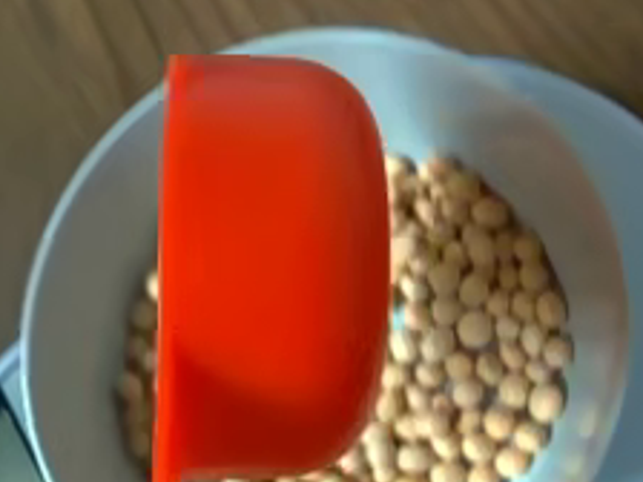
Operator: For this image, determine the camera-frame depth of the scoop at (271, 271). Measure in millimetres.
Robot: 95 millimetres
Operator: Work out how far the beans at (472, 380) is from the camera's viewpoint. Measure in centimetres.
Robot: 20.0 centimetres
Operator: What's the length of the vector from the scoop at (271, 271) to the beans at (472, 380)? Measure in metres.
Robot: 0.114 metres
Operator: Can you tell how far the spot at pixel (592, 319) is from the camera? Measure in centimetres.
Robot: 18.6 centimetres
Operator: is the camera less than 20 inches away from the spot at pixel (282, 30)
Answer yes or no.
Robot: yes
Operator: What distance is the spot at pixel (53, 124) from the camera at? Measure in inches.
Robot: 12.5 inches
